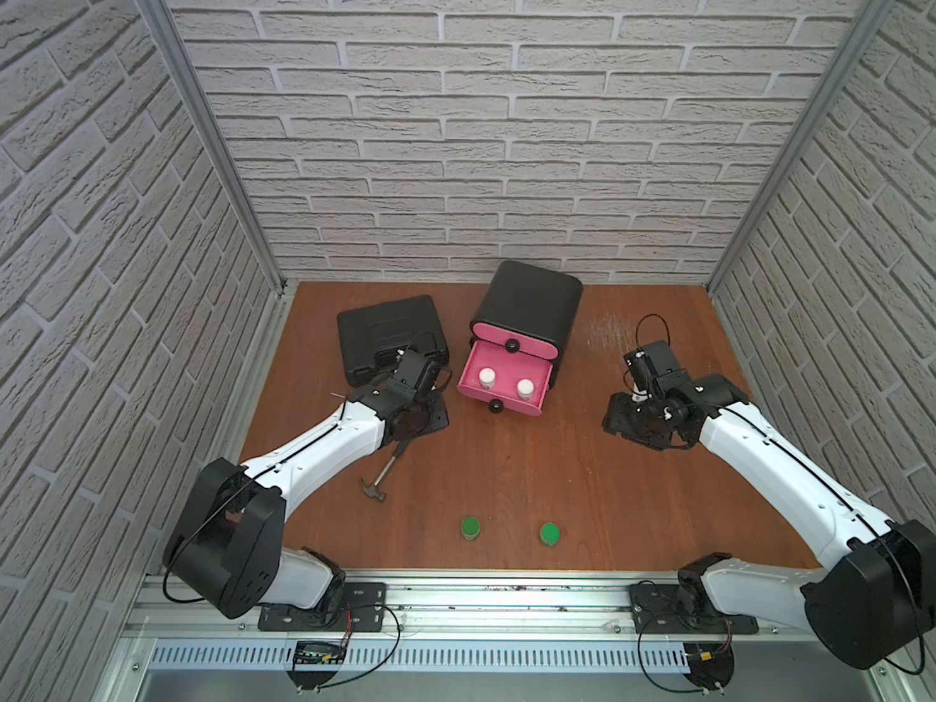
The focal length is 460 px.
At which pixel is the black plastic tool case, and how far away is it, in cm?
(362, 333), 105.6 cm
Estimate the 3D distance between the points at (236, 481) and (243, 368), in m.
0.727
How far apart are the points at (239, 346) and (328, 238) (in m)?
0.339
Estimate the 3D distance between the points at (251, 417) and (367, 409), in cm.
51.6
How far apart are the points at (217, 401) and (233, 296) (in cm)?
24.0
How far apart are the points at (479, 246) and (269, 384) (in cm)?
60.2
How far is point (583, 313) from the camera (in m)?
1.046
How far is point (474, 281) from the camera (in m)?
1.252
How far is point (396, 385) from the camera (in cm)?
68.6
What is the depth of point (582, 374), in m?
1.055
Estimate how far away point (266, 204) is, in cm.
108.2
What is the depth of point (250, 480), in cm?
45.0
